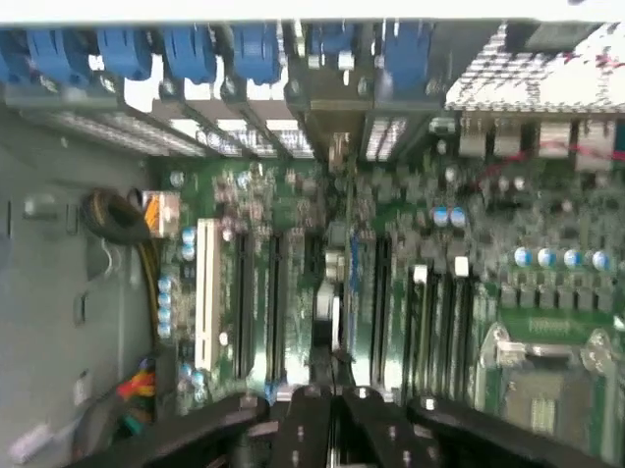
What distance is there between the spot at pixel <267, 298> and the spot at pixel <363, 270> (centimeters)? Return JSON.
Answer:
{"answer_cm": 6.0}
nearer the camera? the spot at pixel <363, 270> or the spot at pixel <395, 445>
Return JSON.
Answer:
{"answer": "spot at pixel <395, 445>"}
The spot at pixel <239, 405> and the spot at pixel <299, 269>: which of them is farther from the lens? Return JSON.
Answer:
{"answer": "spot at pixel <299, 269>"}
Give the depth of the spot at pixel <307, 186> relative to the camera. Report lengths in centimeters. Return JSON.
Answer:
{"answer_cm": 23.2}
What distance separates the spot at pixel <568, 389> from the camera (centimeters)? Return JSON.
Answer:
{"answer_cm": 21.8}
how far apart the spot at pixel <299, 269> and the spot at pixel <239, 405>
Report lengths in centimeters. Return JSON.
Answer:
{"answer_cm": 13.8}
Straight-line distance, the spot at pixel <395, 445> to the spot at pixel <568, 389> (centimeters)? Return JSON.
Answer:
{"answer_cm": 19.7}
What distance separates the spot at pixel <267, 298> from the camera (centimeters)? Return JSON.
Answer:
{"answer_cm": 23.4}
